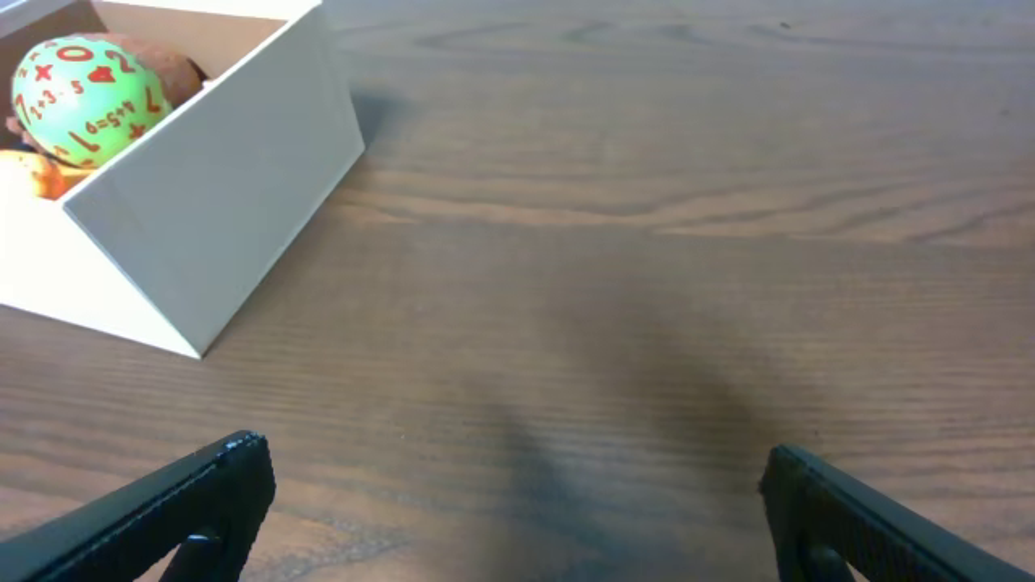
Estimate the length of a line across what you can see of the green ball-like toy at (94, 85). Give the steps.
Real span: about 5.9 cm
Opposite edges: (36, 139), (128, 55)
Apparent span = sqrt((128 - 36)^2 + (139 - 55)^2) = 125 px
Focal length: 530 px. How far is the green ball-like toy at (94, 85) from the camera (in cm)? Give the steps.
Depth = focal length * real span / apparent span = 530 * 5.9 / 125 = 25.0 cm
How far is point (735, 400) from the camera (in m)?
0.237
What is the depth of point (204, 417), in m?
0.241
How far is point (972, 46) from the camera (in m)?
0.438
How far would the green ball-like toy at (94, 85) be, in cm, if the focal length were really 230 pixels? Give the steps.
Depth = focal length * real span / apparent span = 230 * 5.9 / 125 = 10.9 cm
